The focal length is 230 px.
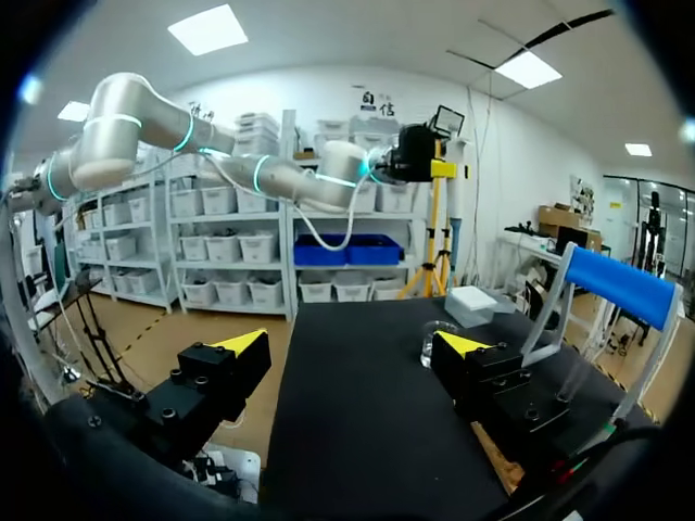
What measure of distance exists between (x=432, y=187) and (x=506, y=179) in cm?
157.9

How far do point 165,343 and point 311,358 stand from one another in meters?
1.804

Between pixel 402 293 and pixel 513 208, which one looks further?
pixel 513 208

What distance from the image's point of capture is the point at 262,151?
1.641 m

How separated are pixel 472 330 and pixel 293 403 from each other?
464mm

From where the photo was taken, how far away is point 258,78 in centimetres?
183.2

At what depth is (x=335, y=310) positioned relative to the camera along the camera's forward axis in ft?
2.100

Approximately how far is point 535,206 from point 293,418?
363.7 cm

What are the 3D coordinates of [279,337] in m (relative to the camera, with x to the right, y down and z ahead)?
(-0.583, 0.672, 1.695)

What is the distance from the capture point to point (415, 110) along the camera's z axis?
2.078 meters

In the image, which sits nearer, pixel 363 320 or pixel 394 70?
pixel 363 320

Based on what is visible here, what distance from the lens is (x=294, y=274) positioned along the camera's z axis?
6.097 feet

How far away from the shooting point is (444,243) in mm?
2003

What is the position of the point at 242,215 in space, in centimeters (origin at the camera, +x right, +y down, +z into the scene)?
(-88.6, -30.8, 169.3)

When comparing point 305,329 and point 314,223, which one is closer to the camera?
point 305,329

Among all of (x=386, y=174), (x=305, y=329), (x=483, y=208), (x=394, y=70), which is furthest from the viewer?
(x=483, y=208)

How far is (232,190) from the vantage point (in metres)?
1.719

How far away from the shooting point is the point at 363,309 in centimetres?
65.4

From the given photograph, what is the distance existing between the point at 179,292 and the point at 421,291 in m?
2.359

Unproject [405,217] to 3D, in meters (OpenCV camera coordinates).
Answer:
(0.435, -0.292, 1.824)

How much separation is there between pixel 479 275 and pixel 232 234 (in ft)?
9.355

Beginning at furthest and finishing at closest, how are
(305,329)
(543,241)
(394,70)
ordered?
(394,70)
(543,241)
(305,329)

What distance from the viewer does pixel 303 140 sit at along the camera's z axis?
2.067 meters
